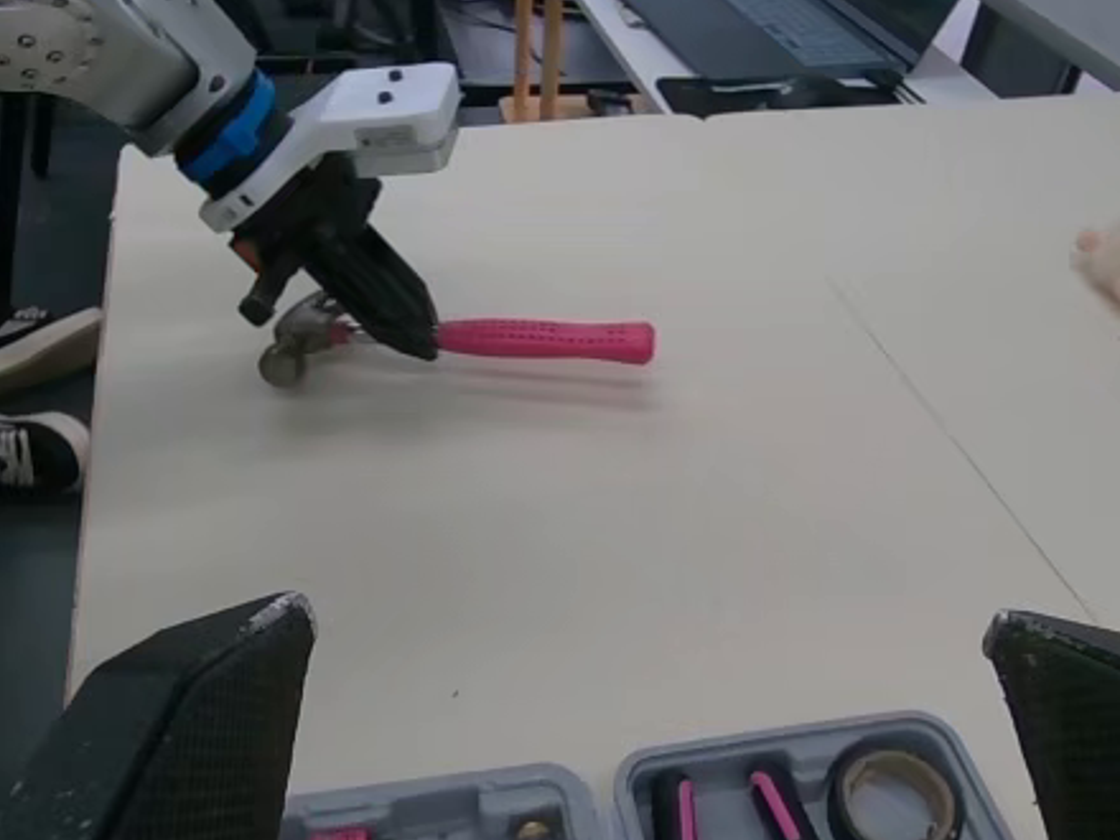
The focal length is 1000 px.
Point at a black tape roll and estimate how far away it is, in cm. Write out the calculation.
Location: (866, 762)
Opposite edges: (831, 776), (957, 839)
Size in pixels = √((957 − 831)² + (839 − 776)²) = 141 px
Actual size ≈ 4.2 cm
Depth = focal length × actual size / size in pixels = 1000 × 4.2 / 141 = 29.8 cm
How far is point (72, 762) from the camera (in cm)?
6.4
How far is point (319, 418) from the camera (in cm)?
45.3
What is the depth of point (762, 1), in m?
1.050
